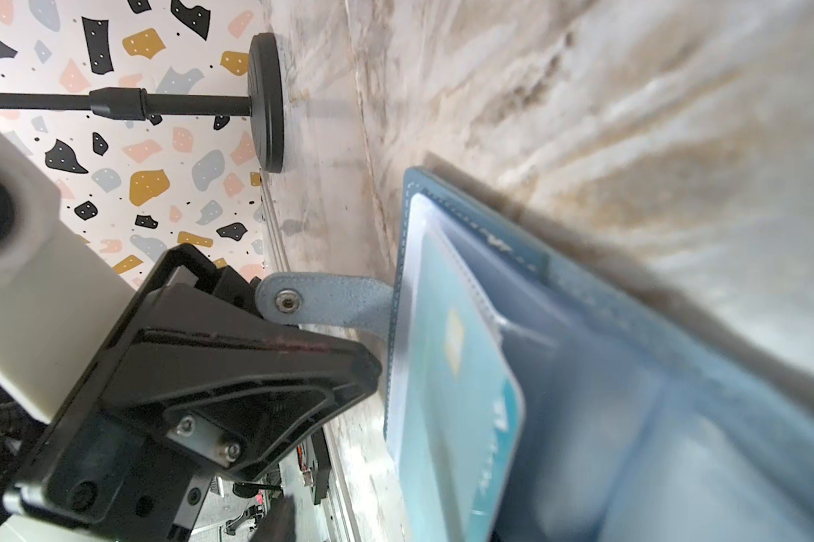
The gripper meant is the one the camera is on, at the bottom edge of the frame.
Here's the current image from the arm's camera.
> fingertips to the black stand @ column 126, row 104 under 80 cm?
yes
